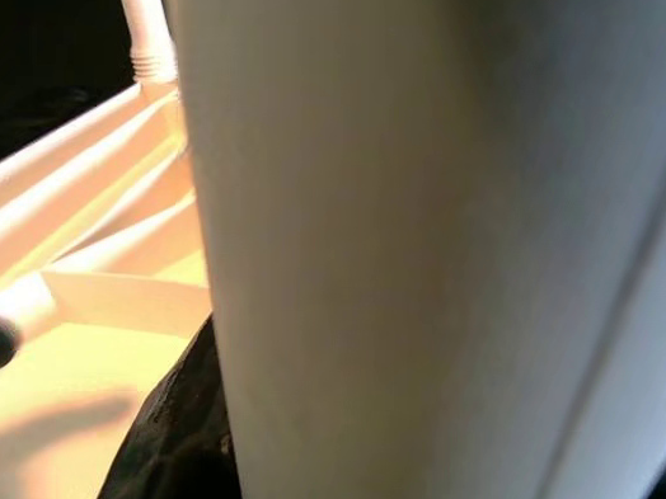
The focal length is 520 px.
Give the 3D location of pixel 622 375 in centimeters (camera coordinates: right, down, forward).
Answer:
(3.0, 1.3, 5.3)

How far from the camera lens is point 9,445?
0.669 feet

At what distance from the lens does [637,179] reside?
0.144 feet

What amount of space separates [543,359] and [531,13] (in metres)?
0.032

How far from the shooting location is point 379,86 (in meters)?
0.043

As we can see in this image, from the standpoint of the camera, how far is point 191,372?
6.7 cm

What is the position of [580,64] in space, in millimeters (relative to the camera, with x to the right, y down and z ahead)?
(20, -15, 40)

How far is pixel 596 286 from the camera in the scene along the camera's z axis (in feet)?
0.157

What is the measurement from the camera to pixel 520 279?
47mm

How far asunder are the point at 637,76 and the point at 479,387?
0.105 feet

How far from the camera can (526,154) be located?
0.043 m

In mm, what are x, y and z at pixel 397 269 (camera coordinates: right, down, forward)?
(6, 2, 49)

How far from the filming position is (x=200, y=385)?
0.215ft

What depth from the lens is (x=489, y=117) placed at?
0.137ft

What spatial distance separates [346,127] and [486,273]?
0.018 meters

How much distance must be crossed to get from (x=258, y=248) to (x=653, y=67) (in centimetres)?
3.9

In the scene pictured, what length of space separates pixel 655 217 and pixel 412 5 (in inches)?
1.13
